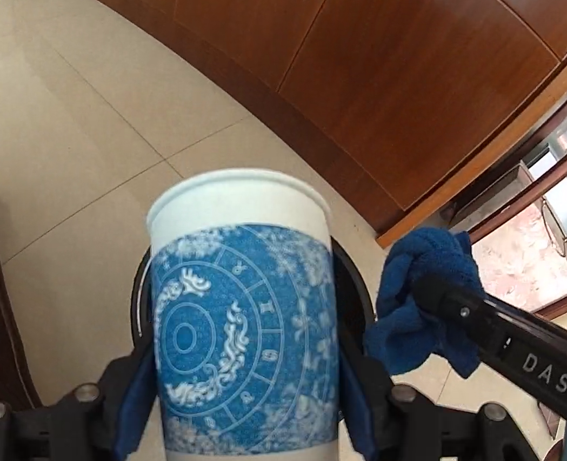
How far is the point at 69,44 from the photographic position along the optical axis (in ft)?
2.278

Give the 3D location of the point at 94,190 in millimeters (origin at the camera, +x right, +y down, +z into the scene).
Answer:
(-342, -78, 531)

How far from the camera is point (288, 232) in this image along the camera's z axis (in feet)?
0.294

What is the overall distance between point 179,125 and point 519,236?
78.5cm

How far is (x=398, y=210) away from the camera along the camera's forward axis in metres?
0.696

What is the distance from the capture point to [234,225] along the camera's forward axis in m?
0.086

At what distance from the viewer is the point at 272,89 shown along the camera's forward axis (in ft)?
2.344

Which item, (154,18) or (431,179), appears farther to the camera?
(154,18)

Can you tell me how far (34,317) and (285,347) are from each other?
49.8 cm

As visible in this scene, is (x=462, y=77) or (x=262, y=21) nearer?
(x=462, y=77)

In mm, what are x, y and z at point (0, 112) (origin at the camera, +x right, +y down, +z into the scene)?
(-632, -285, 510)

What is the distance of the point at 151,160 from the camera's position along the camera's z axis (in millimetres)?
614

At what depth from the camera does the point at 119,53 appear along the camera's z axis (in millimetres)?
740

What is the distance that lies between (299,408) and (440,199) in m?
0.622

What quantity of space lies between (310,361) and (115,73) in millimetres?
872

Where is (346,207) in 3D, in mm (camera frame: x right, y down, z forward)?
(148, -54, 769)

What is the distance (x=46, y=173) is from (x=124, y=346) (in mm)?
363

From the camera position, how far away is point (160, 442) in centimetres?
38.4

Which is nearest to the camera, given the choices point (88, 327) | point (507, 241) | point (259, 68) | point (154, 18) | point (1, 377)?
point (1, 377)

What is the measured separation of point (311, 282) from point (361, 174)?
2.143 feet

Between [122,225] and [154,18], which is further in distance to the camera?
[154,18]

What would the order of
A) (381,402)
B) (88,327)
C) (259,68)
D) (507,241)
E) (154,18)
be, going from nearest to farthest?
(381,402) → (88,327) → (507,241) → (259,68) → (154,18)

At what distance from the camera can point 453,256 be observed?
16.4cm
